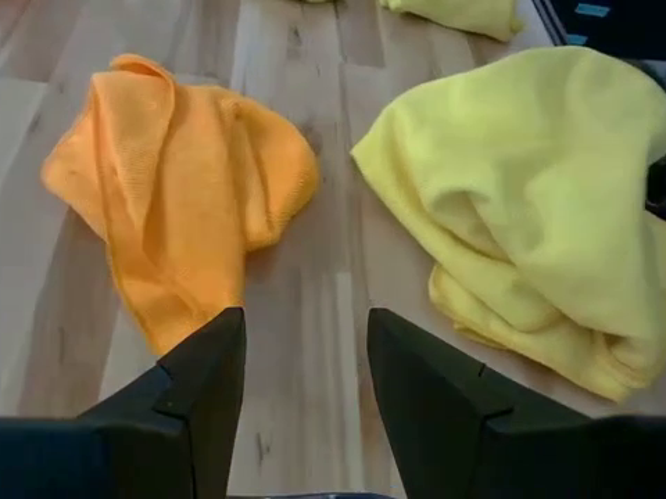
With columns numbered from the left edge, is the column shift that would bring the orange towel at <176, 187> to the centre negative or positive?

positive

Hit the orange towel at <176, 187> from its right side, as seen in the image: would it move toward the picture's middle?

no

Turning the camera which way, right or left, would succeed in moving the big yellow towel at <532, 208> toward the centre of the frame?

right

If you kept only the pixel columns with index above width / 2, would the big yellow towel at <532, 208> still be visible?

yes

